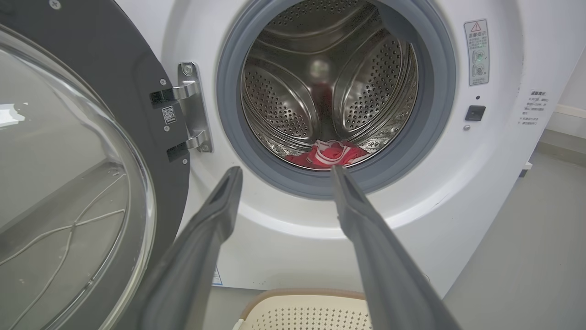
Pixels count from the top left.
1. Next: point (323,275) or point (492,65), which is closer to the camera?
Point (492,65)
2. Looking at this photo, what's the depth of point (447,137), in mm?
Approx. 339 millimeters
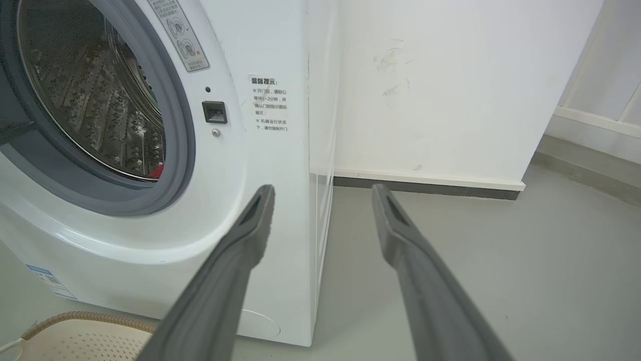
3. Next: point (424,274) or point (229,210), which is closer to the camera?
Point (424,274)
4. Looking at this photo, what's the depth of point (178,241), in mm?
Approx. 371 millimeters
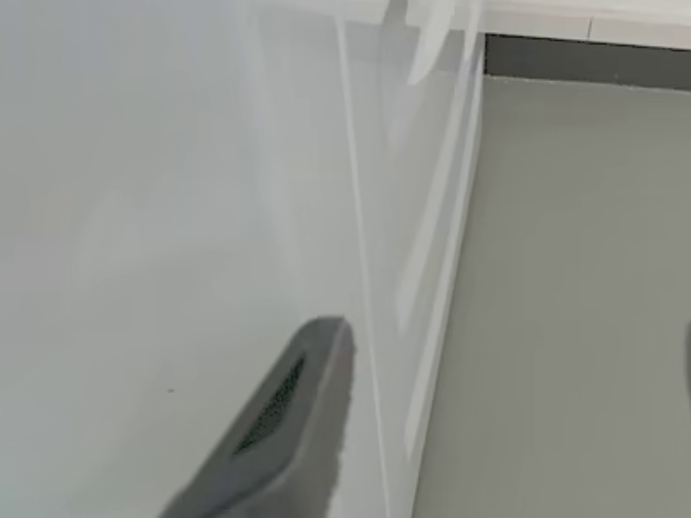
5. Next: point (282,2) or point (11,246), which is closer to the camera?
Point (282,2)
6. Looking at this photo, what's the depth of point (179,302), in mm?
Approx. 226 millimeters
